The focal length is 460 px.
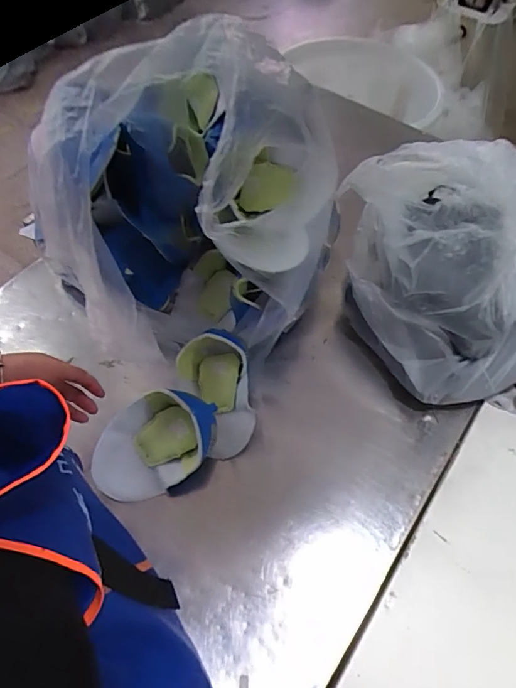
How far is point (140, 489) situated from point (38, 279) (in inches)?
18.48

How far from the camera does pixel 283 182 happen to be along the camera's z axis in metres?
0.672

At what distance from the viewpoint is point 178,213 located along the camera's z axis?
704 mm

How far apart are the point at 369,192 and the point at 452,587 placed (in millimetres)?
546

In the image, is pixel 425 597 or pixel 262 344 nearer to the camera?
pixel 425 597

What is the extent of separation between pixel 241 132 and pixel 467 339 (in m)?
0.416

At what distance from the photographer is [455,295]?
61.2 centimetres

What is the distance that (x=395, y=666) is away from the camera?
0.557 meters

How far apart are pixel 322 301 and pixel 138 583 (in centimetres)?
63.7

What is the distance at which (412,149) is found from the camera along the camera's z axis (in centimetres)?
73.3

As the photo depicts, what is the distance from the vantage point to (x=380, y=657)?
561 mm

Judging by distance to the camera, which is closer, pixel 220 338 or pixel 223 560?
pixel 223 560

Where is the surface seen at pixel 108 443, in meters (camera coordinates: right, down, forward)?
(-0.219, 0.145, 0.668)

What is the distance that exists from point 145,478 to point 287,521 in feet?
0.695

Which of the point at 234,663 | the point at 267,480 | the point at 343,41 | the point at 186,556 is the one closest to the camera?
the point at 234,663

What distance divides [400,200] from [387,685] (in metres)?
0.617

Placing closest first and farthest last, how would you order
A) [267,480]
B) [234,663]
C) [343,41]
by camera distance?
[234,663]
[267,480]
[343,41]

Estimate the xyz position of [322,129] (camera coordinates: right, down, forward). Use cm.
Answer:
(8.7, -28.8, 61.2)

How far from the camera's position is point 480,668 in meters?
0.561

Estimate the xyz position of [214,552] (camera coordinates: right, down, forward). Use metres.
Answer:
(-0.059, 0.283, 0.619)

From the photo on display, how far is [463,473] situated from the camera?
0.675 m

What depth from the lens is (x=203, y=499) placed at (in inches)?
26.03
